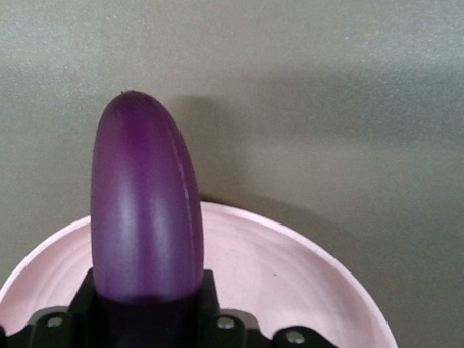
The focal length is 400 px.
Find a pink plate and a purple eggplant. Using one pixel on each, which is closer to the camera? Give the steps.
Pink plate: pixel (276, 276), depth ≈ 18.5 cm
Purple eggplant: pixel (145, 206), depth ≈ 11.6 cm
Depths: 11.6 < 18.5
Answer: purple eggplant
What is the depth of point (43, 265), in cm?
18.8
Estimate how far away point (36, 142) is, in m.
0.194
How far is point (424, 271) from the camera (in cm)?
18.4
